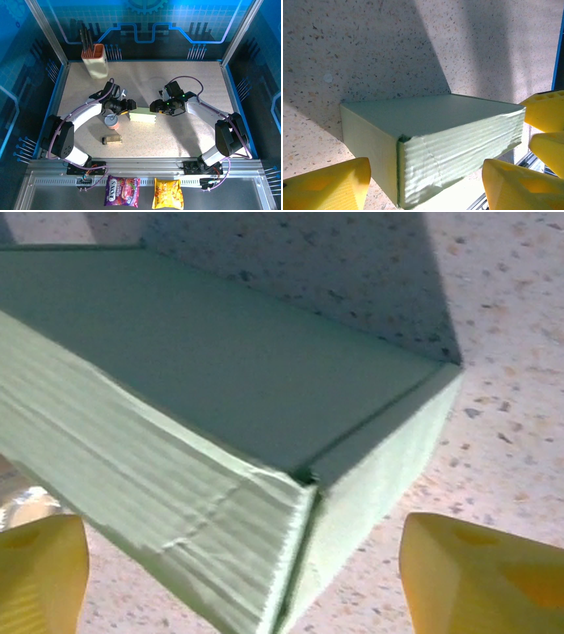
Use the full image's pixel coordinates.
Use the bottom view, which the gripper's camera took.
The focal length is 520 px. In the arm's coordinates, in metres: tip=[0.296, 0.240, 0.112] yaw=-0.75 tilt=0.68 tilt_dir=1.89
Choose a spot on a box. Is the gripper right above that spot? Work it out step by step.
Box: pixel (182, 424)
Going straight down, the gripper lands at: (250, 535)
Error right in the picture ≈ -0.015 m
Error up in the picture ≈ 0.019 m
Picture right, in the arm's axes = (cos(yaw), sin(yaw)) = (cos(-0.75), sin(-0.75)) = (0.732, -0.682)
Picture up, in the arm's axes = (-sin(yaw), cos(yaw)) = (0.682, 0.732)
Move = error right × picture right + error up × picture up = -0.015 × (0.732, -0.682) + 0.019 × (0.682, 0.732) = (0.002, 0.024) m
New position = tip + move = (0.296, 0.240) + (0.002, 0.024) = (0.298, 0.264) m
Distance to move = √(0.002² + 0.024²) = 0.024 m
Lined up (within 0.02 m)? 0.024 ≥ 0.02, so no
